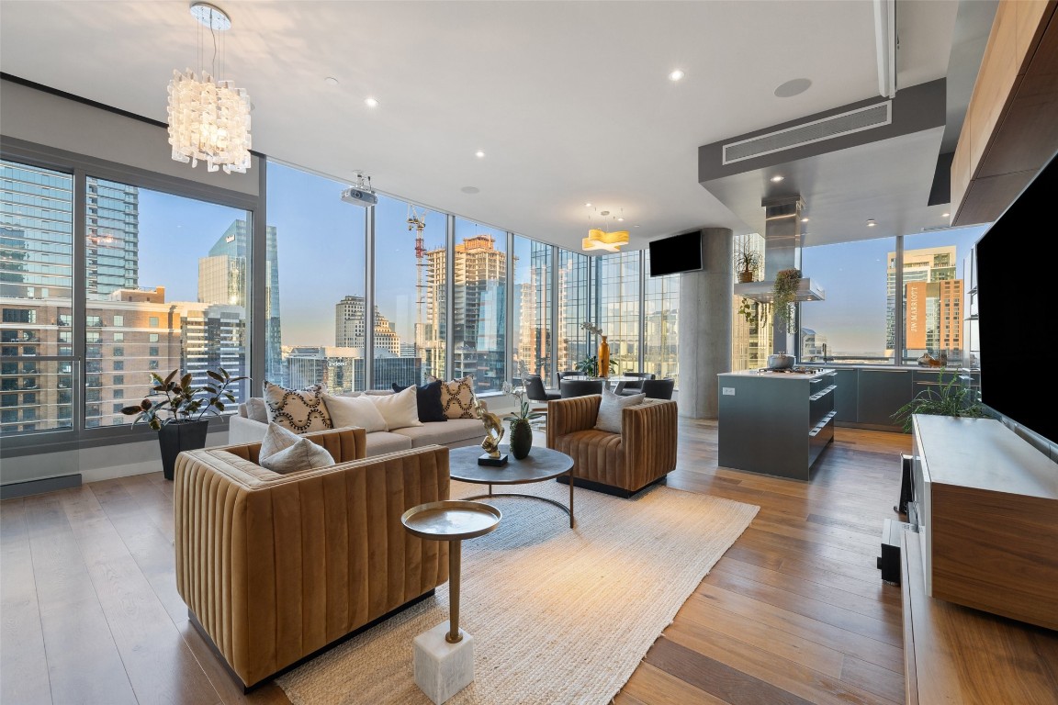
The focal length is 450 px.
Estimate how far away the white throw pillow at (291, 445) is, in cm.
177.3
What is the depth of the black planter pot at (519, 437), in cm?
296.7
